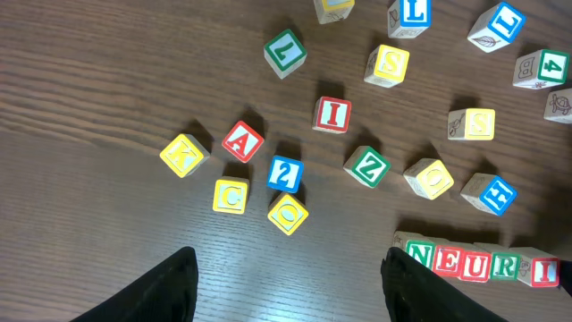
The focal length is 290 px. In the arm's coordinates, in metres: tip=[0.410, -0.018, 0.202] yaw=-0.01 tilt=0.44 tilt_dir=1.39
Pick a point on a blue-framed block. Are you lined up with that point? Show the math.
Blue-framed block: at (281, 184)
Spot straight below the gripper: (271, 189)
Gap right in the picture ≈ 0.009 m
Gap up in the picture ≈ 0.007 m
Picture right, in the arm's axes = (cos(yaw), sin(yaw)) = (cos(-0.01), sin(-0.01)) = (1.000, -0.010)
Picture up, in the arm's axes = (-sin(yaw), cos(yaw)) = (0.010, 1.000)
Move = gap right * picture right + gap up * picture up = 0.009 * (1.000, -0.010) + 0.007 * (0.010, 1.000) = (0.009, 0.007) m
New position = tip + move = (0.410, -0.018) + (0.009, 0.007) = (0.419, -0.011) m
Distance to move = sqrt(0.009^2 + 0.007^2) = 0.011 m
Lined up (within 0.02 m)? 0.011 < 0.02, so yes
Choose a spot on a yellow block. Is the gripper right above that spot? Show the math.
Yellow block: at (289, 213)
Spot straight below the gripper: (271, 189)
Gap right in the picture ≈ 0.016 m
Gap up in the picture ≈ -0.020 m
Picture right, in the arm's axes = (cos(yaw), sin(yaw)) = (cos(-0.01), sin(-0.01)) = (1.000, -0.010)
Picture up, in the arm's axes = (-sin(yaw), cos(yaw)) = (0.010, 1.000)
Move = gap right * picture right + gap up * picture up = 0.016 * (1.000, -0.010) + (-0.020) * (0.010, 1.000) = (0.016, -0.020) m
New position = tip + move = (0.410, -0.018) + (0.016, -0.020) = (0.426, -0.038) m
Distance to move = sqrt(0.016^2 + (-0.020)^2) = 0.026 m
Lined up (within 0.02 m)? 0.026 >= 0.02, so no
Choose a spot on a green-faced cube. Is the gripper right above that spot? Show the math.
Green-faced cube: at (366, 165)
Spot straight below the gripper: (271, 189)
Gap right in the picture ≈ 0.091 m
Gap up in the picture ≈ 0.026 m
Picture right, in the arm's axes = (cos(yaw), sin(yaw)) = (cos(-0.01), sin(-0.01)) = (1.000, -0.010)
Picture up, in the arm's axes = (-sin(yaw), cos(yaw)) = (0.010, 1.000)
Move = gap right * picture right + gap up * picture up = 0.091 * (1.000, -0.010) + 0.026 * (0.010, 1.000) = (0.091, 0.025) m
New position = tip + move = (0.410, -0.018) + (0.091, 0.025) = (0.501, 0.007) m
Distance to move = sqrt(0.091^2 + 0.025^2) = 0.094 m
Lined up (within 0.02 m)? 0.094 >= 0.02, so no
